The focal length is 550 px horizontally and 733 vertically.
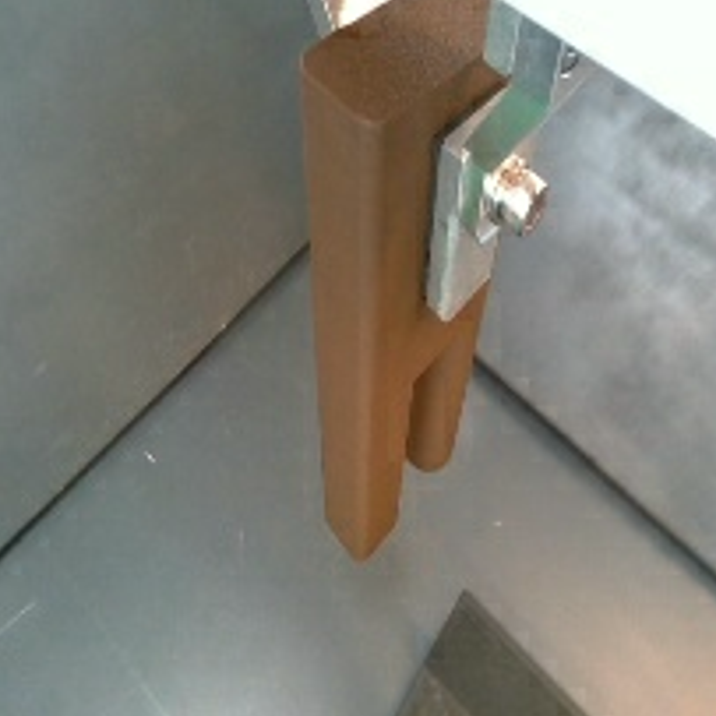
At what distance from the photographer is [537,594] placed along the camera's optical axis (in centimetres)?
32.9

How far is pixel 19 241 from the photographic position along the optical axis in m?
0.309

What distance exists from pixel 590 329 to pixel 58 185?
332 millimetres

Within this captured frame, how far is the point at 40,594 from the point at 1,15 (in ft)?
0.778

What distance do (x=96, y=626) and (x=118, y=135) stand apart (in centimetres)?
21.3

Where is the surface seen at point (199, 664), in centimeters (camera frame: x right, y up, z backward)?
(-8.6, -12.5, -30.2)

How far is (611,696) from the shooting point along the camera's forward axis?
1.006 ft

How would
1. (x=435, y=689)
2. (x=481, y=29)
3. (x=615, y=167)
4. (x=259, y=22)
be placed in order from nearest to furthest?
1. (x=481, y=29)
2. (x=435, y=689)
3. (x=615, y=167)
4. (x=259, y=22)

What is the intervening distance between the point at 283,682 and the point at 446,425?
15.5 cm

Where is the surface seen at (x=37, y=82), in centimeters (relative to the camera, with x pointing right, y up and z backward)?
(-17.8, 11.5, -31.0)

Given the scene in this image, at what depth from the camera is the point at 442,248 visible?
0.446ft

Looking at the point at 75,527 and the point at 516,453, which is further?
the point at 516,453

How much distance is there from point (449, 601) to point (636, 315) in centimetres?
17.9

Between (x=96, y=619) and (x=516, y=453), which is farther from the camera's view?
(x=516, y=453)

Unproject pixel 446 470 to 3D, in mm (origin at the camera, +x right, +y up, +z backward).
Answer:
(58, -55, -360)

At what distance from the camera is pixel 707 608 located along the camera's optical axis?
1.086 feet

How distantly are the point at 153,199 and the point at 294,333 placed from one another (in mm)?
114

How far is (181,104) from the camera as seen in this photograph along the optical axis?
0.358m

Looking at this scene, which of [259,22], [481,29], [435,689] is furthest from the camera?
[259,22]

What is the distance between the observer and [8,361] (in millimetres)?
309

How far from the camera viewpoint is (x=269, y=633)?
0.310 metres

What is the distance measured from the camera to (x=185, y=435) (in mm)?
359
